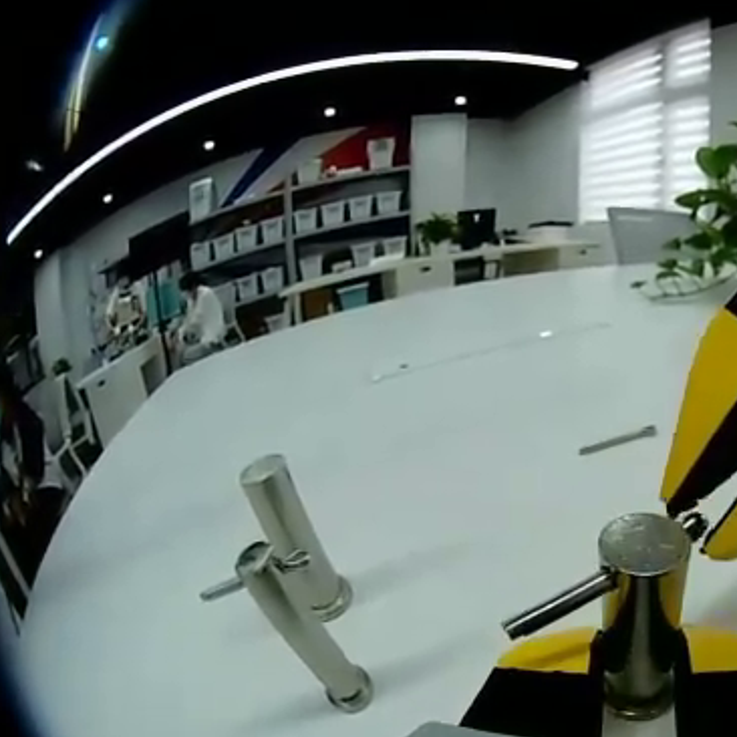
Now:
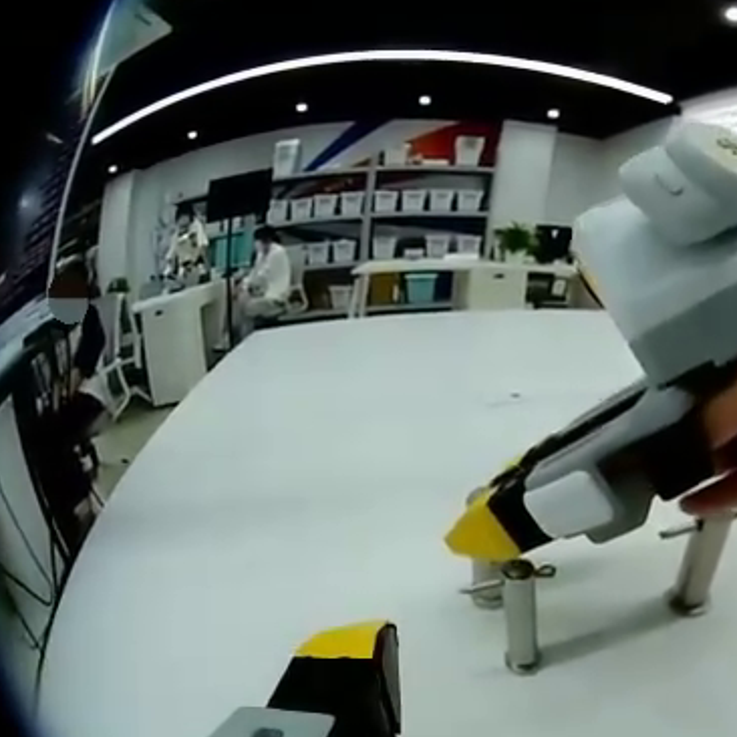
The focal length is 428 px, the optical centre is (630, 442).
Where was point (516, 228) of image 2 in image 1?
[436, 219]
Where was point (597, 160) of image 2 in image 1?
[508, 140]
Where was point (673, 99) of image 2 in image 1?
[579, 65]
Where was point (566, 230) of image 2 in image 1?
[489, 212]
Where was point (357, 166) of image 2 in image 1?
[272, 191]
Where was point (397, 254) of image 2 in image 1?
[325, 271]
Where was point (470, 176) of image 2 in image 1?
[386, 178]
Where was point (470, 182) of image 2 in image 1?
[386, 184]
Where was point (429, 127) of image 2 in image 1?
[338, 138]
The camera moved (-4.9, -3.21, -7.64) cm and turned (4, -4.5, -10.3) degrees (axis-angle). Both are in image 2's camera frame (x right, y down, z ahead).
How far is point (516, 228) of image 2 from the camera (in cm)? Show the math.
Match in image 1: (436, 219)
Lens distortion: too large to triangulate
Depth ≈ 289.9 cm
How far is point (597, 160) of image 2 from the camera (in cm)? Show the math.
Match in image 1: (508, 140)
Lens distortion: too large to triangulate
Depth ≈ 467.9 cm
